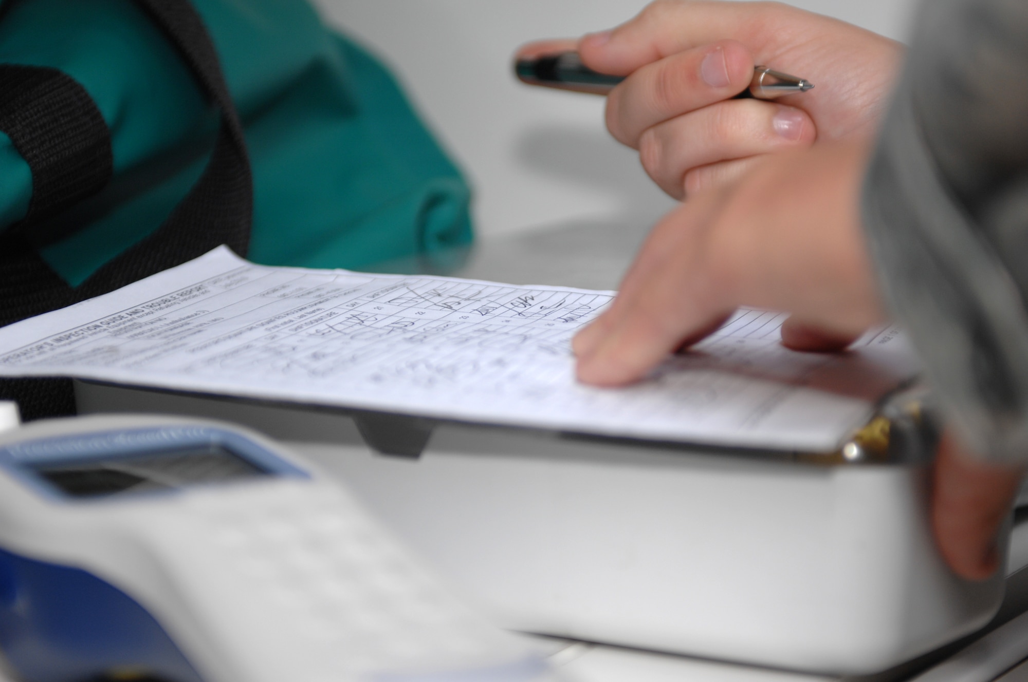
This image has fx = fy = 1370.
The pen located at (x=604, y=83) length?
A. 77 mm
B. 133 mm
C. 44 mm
B
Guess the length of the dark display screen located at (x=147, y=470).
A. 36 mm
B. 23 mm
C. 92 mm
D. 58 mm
D
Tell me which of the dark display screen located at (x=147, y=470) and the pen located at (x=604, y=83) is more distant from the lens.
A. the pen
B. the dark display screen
A
